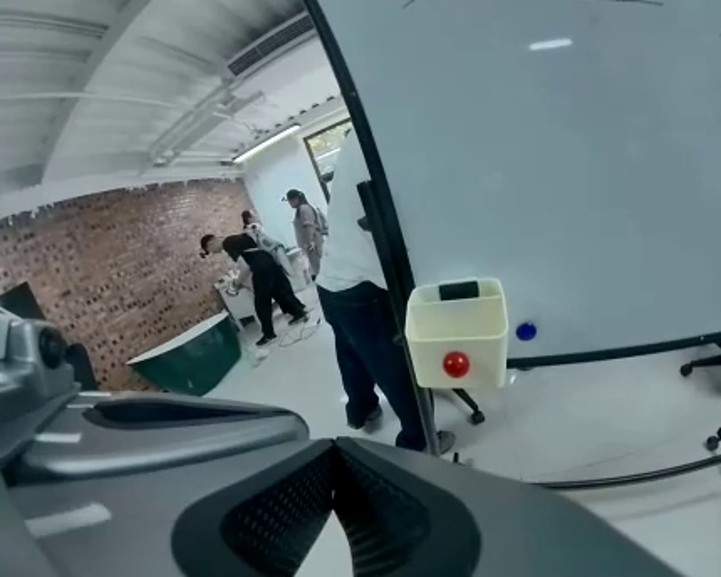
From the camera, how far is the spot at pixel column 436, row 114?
29 cm
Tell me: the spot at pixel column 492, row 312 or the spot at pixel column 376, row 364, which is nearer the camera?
the spot at pixel column 492, row 312
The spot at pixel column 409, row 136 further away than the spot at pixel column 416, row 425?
no
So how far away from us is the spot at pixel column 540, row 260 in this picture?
32 cm
